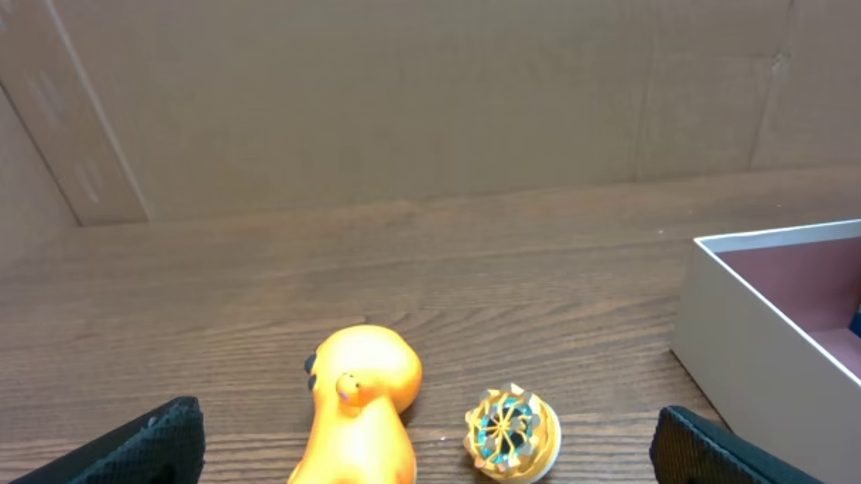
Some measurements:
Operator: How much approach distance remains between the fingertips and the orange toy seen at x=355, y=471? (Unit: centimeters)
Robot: That'd be 7.2 cm.
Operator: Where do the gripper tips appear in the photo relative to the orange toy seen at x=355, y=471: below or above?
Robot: In the photo, the gripper tips are above the orange toy seen at x=355, y=471.
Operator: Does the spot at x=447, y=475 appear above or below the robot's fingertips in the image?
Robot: The spot at x=447, y=475 appears below the robot's fingertips in the image.
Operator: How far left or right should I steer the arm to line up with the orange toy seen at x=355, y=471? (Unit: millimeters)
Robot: About 33 mm to the left.
